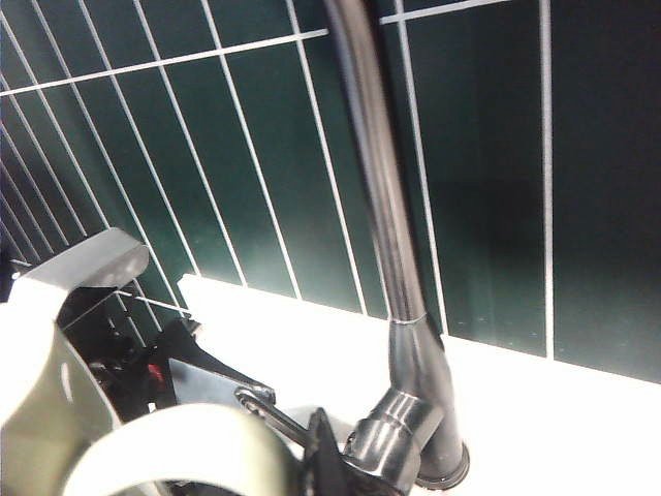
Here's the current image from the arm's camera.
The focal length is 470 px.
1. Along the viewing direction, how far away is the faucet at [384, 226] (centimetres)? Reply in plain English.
From where the picture was taken, the faucet at [384, 226] is about 25.5 centimetres away.
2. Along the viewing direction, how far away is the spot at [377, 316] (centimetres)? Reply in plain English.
From where the picture was taken, the spot at [377, 316] is about 44.0 centimetres away.
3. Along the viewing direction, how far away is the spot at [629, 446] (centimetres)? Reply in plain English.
From where the picture was taken, the spot at [629, 446] is about 32.6 centimetres away.
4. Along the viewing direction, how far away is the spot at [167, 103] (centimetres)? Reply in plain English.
From where the picture was taken, the spot at [167, 103] is about 45.1 centimetres away.
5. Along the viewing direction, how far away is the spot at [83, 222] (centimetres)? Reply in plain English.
From where the picture was taken, the spot at [83, 222] is about 70.1 centimetres away.
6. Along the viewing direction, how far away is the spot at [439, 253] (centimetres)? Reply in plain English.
From where the picture was taken, the spot at [439, 253] is about 35.5 centimetres away.
